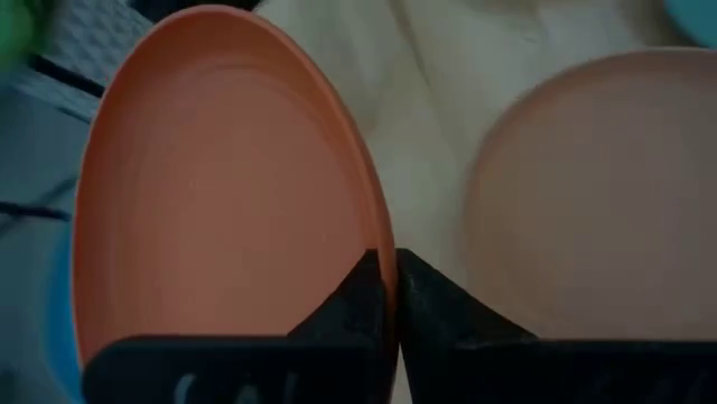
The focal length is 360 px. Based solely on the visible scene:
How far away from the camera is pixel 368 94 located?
307mm

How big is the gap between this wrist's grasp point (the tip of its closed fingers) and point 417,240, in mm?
156

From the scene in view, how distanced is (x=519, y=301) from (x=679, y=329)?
0.079 meters

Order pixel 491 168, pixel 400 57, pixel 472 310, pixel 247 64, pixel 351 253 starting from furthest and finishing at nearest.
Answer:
pixel 400 57 → pixel 491 168 → pixel 247 64 → pixel 351 253 → pixel 472 310

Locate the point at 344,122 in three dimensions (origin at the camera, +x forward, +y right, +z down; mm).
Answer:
(95, -4, -22)

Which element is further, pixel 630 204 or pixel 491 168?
pixel 491 168

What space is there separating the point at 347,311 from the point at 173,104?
146 millimetres

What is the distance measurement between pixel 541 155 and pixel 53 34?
0.424 m

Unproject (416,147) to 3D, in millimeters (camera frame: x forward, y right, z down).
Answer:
(278, 42, -44)

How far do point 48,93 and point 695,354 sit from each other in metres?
0.502

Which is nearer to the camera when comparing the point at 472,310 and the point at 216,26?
the point at 472,310

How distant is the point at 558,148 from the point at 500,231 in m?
0.065

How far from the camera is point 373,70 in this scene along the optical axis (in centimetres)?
30.9

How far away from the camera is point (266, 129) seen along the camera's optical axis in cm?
13.9

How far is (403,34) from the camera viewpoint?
0.995 ft

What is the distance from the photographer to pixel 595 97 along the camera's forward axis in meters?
0.231

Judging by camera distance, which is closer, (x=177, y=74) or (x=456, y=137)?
(x=177, y=74)

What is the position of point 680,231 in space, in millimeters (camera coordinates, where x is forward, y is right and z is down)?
(199, 177, 14)

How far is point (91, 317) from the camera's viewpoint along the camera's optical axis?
0.580ft

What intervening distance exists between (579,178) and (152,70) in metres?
0.243

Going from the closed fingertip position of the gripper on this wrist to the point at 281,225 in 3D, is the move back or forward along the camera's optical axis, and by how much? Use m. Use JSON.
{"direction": "forward", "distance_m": 0.027}

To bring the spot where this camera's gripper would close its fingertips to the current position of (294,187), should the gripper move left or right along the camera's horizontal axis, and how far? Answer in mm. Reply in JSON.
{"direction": "left", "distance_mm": 35}

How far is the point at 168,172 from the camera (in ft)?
0.569

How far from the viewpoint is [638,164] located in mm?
214

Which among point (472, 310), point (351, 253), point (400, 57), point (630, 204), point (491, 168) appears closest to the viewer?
point (472, 310)

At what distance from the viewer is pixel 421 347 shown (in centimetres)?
7.5

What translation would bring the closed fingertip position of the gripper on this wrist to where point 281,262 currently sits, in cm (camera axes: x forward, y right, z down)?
(2.7, -4.0, 0.2)
